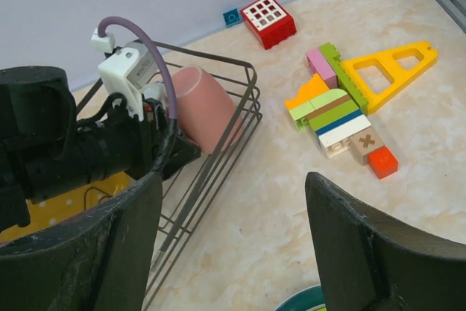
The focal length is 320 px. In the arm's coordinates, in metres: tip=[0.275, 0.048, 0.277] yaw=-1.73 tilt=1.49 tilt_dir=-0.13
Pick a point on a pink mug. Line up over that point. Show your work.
Pink mug: pixel (206, 104)
Where the gripper would land: (319, 284)
Gap right in the picture ≈ -0.094 m
Gap up in the picture ≈ 0.190 m
Picture right, in the arm's axes = (cos(yaw), sin(yaw)) = (cos(-1.73), sin(-1.73)) = (-0.159, -0.987)
Picture up, in the arm's axes = (-sin(yaw), cos(yaw)) = (0.987, -0.159)
Move = gap right × picture right + gap up × picture up = -0.094 × (-0.159, -0.987) + 0.190 × (0.987, -0.159) = (0.202, 0.063) m
New position = tip + move = (0.275, 0.048) + (0.202, 0.063) = (0.477, 0.111) m
Length of the move = √(0.202² + 0.063²) = 0.212 m
Lined up already (within 0.02 m)? 0.212 ≥ 0.02, so no
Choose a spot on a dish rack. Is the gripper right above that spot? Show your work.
Dish rack: pixel (180, 191)
Where the gripper would land: (319, 284)
Gap right in the picture ≈ -0.185 m
Gap up in the picture ≈ 0.137 m
Picture right, in the arm's axes = (cos(yaw), sin(yaw)) = (cos(-1.73), sin(-1.73)) = (-0.159, -0.987)
Picture up, in the arm's axes = (-sin(yaw), cos(yaw)) = (0.987, -0.159)
Move = gap right × picture right + gap up × picture up = -0.185 × (-0.159, -0.987) + 0.137 × (0.987, -0.159) = (0.165, 0.161) m
New position = tip + move = (0.275, 0.048) + (0.165, 0.161) = (0.440, 0.209) m
Length of the move = √(0.165² + 0.161²) = 0.231 m
Lined up (within 0.02 m)? 0.231 ≥ 0.02, so no
